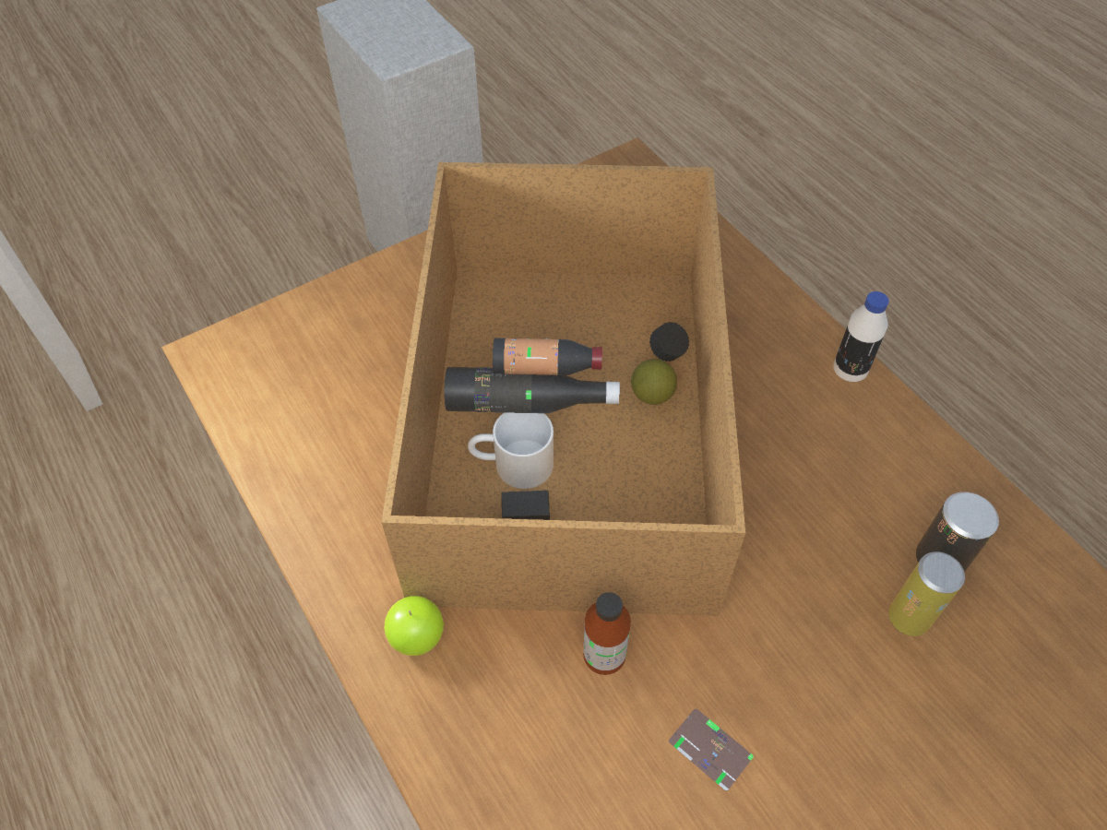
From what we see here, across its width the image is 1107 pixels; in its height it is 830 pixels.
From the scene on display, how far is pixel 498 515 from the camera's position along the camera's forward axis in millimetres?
1323

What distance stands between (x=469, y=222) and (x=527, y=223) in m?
0.090

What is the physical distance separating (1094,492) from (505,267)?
1611mm

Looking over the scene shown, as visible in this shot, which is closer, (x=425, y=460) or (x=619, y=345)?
(x=425, y=460)

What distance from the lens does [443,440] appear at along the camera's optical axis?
1.395 metres

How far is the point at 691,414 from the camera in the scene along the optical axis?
1.419 meters

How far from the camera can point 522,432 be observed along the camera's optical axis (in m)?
1.372

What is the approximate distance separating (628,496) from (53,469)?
66.10 inches

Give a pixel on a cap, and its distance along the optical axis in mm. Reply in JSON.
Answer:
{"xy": [669, 341], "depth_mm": 1390}

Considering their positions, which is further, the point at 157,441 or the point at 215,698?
the point at 157,441

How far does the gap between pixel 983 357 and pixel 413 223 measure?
1.523 m

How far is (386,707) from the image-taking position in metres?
1.173

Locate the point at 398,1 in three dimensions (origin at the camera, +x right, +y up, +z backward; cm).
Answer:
(-35.8, 95.3, -223.7)

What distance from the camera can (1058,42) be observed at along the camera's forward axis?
3.362 meters

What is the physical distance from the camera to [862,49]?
10.983ft

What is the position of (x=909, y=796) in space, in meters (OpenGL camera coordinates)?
(0.407, -0.436, -1.110)

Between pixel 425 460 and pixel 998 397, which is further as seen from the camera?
pixel 998 397

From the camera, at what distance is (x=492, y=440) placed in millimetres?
1314
